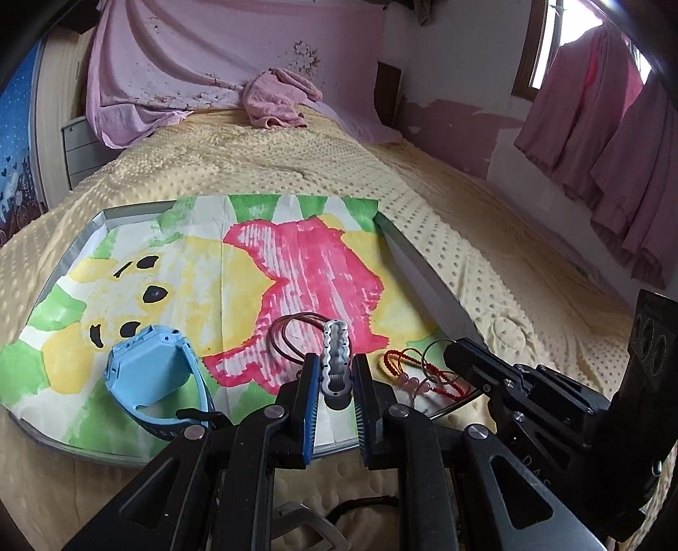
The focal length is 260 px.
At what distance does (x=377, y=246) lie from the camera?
0.294m

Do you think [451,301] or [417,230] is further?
[417,230]

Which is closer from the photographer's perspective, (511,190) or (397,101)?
(511,190)

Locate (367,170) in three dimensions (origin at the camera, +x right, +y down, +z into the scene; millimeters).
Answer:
(74, -285, 542)

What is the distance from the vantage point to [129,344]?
0.103 meters

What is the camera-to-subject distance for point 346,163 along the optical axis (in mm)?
550

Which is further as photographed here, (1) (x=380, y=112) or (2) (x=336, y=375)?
(1) (x=380, y=112)

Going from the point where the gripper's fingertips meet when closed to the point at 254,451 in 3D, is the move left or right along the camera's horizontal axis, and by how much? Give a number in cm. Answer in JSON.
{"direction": "left", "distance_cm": 2.1}

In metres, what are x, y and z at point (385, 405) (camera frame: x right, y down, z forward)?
(0.017, 0.037, 0.083)

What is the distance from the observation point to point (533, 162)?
0.693m

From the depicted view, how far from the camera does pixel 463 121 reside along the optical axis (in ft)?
3.220

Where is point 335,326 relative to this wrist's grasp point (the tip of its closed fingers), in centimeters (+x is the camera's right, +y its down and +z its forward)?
(0.1, -1.9, 0.9)

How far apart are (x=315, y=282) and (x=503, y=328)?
0.216m

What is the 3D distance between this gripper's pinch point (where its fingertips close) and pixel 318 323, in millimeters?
70

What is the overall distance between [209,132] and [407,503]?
93.3 cm

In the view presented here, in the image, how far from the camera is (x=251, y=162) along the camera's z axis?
46.7 cm

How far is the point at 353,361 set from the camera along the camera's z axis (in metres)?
0.116

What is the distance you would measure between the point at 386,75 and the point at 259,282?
1731mm

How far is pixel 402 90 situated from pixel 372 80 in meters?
0.246

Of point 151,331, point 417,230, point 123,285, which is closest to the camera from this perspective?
point 151,331

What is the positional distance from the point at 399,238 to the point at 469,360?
0.180 m

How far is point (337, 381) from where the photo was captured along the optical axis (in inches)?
4.47

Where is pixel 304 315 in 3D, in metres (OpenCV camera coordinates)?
(-0.024, 0.015, 0.201)

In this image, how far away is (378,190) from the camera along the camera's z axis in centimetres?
45.8

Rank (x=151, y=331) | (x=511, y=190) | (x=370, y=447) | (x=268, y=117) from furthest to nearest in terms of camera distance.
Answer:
(x=511, y=190)
(x=268, y=117)
(x=151, y=331)
(x=370, y=447)

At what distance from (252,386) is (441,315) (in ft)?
0.560

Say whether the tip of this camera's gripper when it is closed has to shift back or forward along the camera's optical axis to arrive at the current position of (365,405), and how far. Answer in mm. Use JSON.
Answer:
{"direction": "back", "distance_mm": 48}
